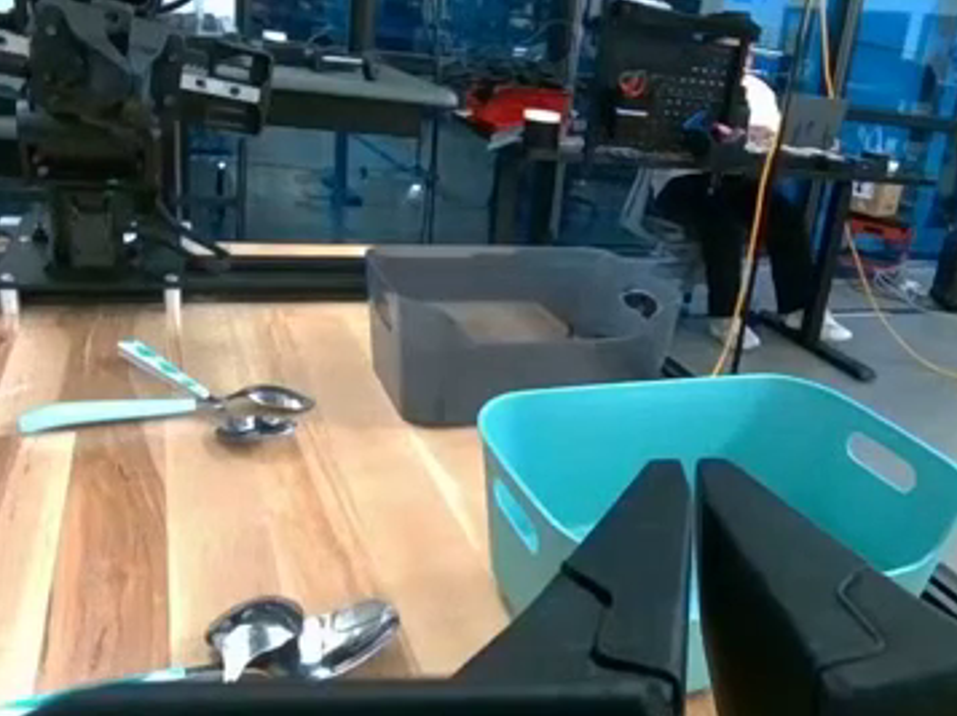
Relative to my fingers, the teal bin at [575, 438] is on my left.
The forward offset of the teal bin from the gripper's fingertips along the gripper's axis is 11.1 inches.
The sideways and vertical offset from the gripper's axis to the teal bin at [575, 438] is 1.1 inches left and 5.2 inches down.
